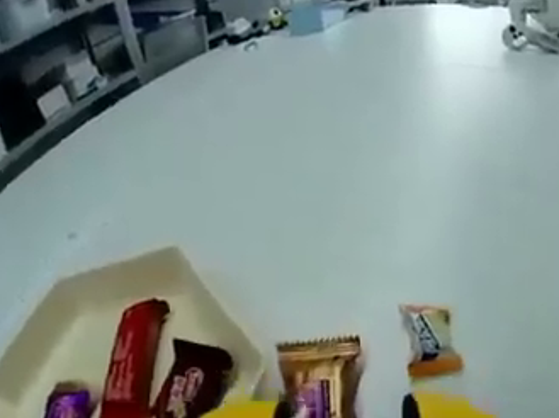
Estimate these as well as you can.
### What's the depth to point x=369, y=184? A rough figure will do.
About 11 inches.

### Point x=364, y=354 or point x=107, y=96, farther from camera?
Point x=107, y=96.

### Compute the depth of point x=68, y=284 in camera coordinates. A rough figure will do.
About 9 inches.

